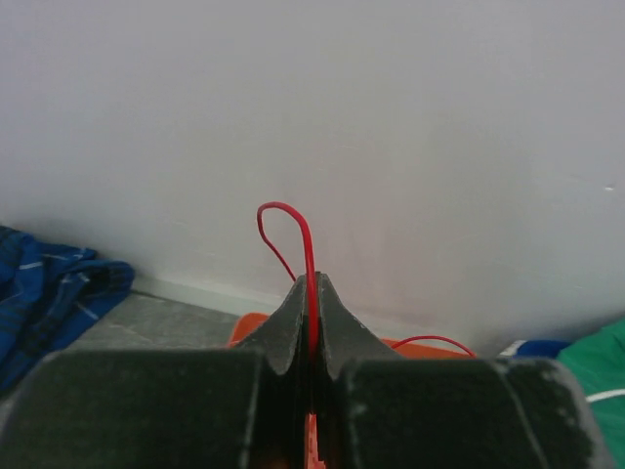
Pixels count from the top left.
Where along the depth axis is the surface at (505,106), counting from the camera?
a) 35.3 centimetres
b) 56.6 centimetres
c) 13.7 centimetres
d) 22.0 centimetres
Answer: d
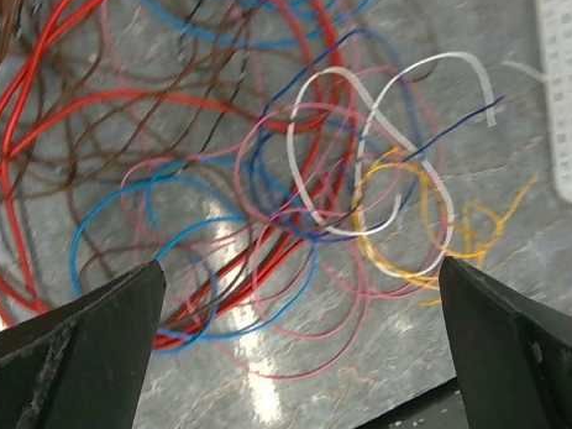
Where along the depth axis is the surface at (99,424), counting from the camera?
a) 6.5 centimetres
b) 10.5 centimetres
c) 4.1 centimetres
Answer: b
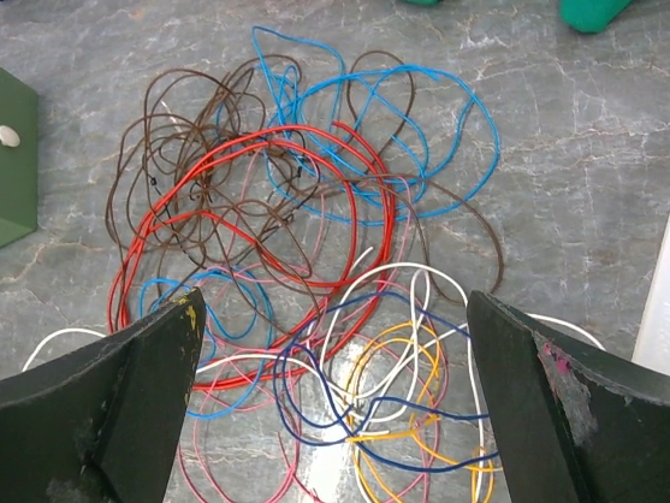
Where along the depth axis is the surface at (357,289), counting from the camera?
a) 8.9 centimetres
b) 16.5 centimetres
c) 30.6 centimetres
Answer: c
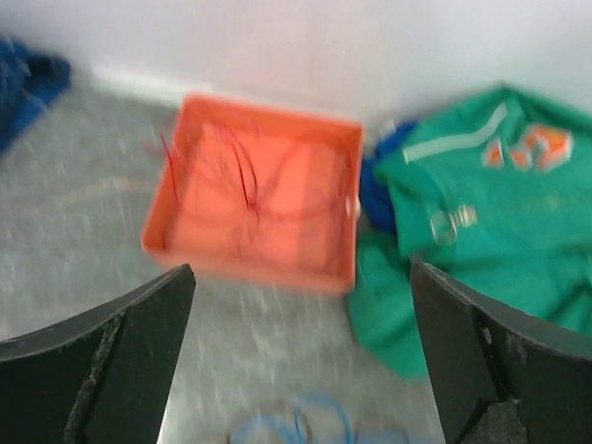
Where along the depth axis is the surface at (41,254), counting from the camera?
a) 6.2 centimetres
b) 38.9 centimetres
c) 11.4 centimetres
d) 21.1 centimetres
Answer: b
